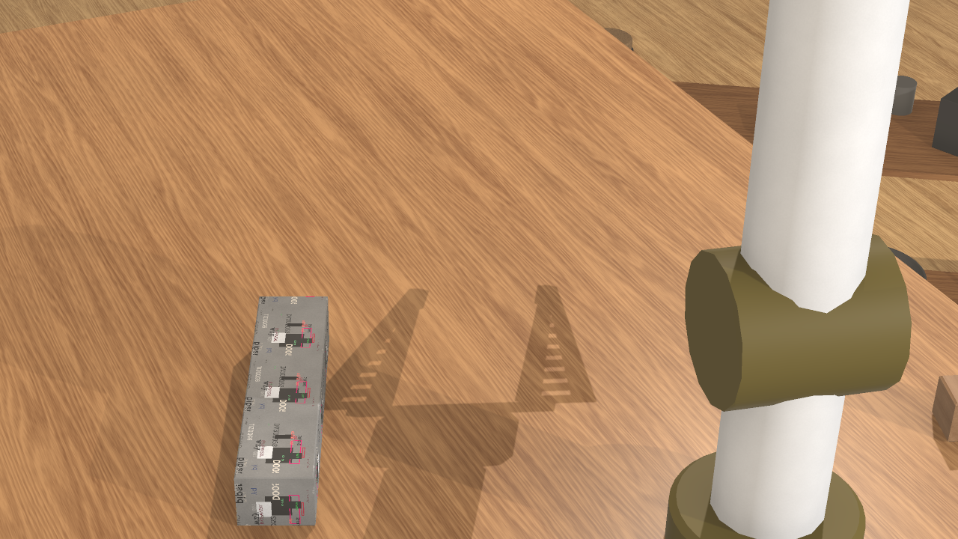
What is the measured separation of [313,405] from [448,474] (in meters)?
0.093

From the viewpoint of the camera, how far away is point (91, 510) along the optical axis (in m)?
1.016

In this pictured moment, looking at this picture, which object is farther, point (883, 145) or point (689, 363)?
point (689, 363)

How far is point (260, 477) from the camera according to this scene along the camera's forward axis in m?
0.987

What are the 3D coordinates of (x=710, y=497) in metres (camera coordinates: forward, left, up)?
(0.984, -0.133, -0.131)

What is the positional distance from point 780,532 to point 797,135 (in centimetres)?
24.7

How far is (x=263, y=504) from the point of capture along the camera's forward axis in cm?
99.8

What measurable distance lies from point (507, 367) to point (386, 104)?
39.3cm

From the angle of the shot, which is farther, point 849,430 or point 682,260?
point 682,260

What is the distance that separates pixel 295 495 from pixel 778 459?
0.280 m

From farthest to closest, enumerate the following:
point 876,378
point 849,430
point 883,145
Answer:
point 849,430 → point 876,378 → point 883,145

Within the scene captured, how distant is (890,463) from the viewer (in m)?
1.070

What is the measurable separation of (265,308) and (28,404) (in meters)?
0.164

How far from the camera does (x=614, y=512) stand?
1.024m

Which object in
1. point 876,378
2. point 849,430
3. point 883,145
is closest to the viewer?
point 883,145

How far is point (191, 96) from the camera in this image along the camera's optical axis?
1.470m

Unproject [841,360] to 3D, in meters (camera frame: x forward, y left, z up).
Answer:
(0.878, -0.186, -0.047)

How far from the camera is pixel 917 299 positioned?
1228 mm

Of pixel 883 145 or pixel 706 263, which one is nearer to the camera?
pixel 883 145

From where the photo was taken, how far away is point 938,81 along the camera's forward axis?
343.9 centimetres

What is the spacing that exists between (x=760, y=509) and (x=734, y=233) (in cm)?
39.2

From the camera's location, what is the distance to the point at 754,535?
0.954 metres

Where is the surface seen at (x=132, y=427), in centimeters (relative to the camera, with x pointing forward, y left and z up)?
(108.3, 21.9, -10.0)
